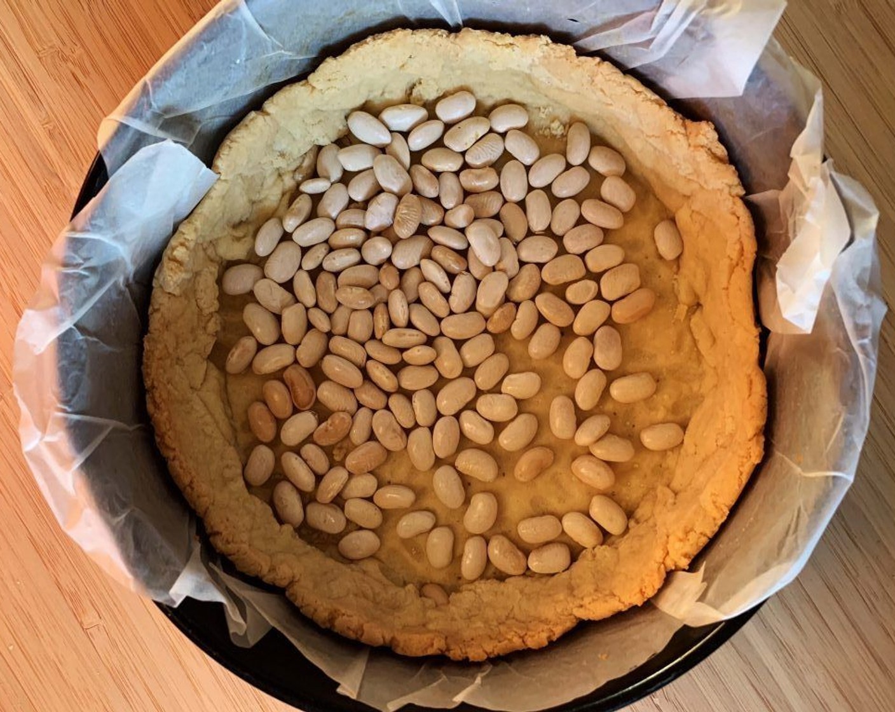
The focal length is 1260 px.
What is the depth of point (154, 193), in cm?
43.9
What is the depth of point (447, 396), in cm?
48.8
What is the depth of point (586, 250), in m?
0.499
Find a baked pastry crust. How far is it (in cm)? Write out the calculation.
Location: (689, 302)
Edge pixels: (152, 405), (752, 285)
Apparent span = sqrt((752 - 152)^2 + (405 - 285)^2) = 612 px
True span: about 22.5 cm
Distance = focal length * true span / apparent span = 1260 * 22.5 / 612 = 46.3 cm
